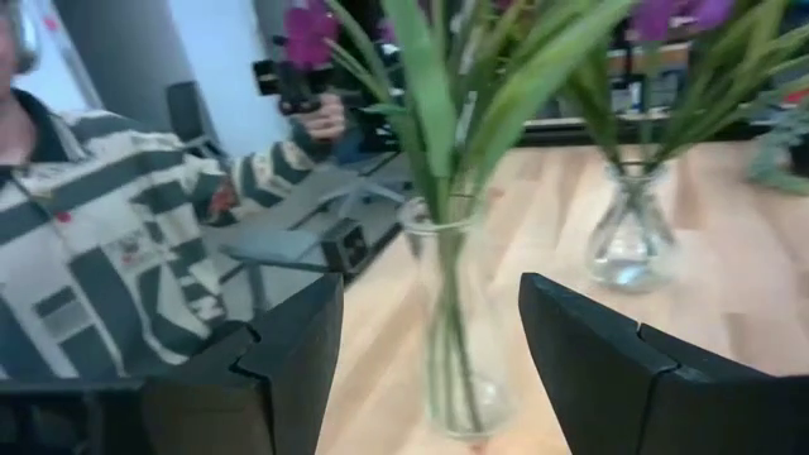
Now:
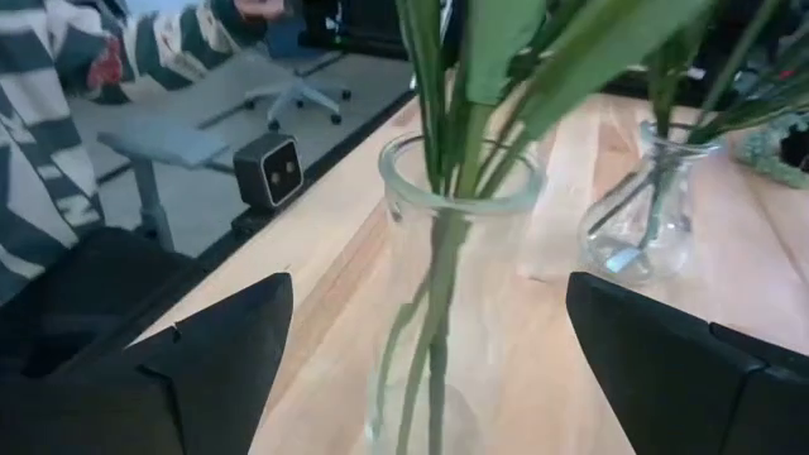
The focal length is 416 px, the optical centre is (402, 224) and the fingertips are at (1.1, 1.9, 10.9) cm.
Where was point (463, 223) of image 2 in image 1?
[454, 236]
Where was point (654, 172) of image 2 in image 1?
[629, 202]
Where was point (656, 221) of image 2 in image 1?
[651, 240]
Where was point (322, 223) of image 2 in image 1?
[387, 281]
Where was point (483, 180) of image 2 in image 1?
[459, 214]
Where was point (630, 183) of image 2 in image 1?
[615, 215]
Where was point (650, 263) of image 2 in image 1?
[653, 274]
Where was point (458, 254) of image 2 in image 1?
[457, 267]
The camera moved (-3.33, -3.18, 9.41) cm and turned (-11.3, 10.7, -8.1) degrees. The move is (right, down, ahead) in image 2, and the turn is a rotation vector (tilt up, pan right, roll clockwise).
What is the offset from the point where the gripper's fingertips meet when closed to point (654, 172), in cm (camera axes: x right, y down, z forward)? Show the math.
In image 1: (629, 202)
Lens distortion: small
Corrected for the turn = (629, 202) rotated by (11.3, -10.7, 8.1) degrees = (547, 149)
Shift in x = 547 - 654 = -107 px
Pixels from centre = 547 - 402 = 145 px
Depth = (focal length × move right - pixels from centre × move ahead) / shift = (416 × (-3.33) - 145 × 9.41) / (-107) = (-1385.28 - 1364.45) / (-107) = -2749.73 / (-107) = 25.7 cm
Right of the camera = (x - centre x) × depth / focal length = (654 - 402) × 25.7 / 416 = 15.6 cm
Down from the camera = (y - centre y) × depth / focal length = (172 - 224) × 25.7 / 416 = -3.2 cm
From the fingertips = (right, down, depth) - fingertips = (15.6, -3.2, 25.7) - (1.1, 1.9, 10.9) = (14.5, -5.1, 14.8) cm
Would closing now pinch that exact spot? no
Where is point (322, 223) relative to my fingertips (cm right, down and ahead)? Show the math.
In image 1: (387, 281)
Lens distortion: small
Corrected for the turn = (387, 281) rotated by (11.3, -10.7, 8.1) degrees = (306, 191)
Shift in y = 191 - 223 = -32 px
Pixels from centre = 191 - 224 = -33 px
Depth = (focal length × move down - pixels from centre × move ahead) / shift = (416 × (-3.18) - (-33) × 9.41) / (-32) = (-1322.88 - (-310.53)) / (-32) = -1012.35 / (-32) = 31.6 cm
Right of the camera = (x - centre x) × depth / focal length = (322 - 402) × 31.6 / 416 = -6.1 cm
Down from the camera = (y - centre y) × depth / focal length = (223 - 224) × 31.6 / 416 = -0.1 cm
From the fingertips = (right, down, depth) - fingertips = (-6.1, -0.1, 31.6) - (1.1, 1.9, 10.9) = (-7.2, -2.0, 20.7) cm
Would closing now pinch that exact spot? no
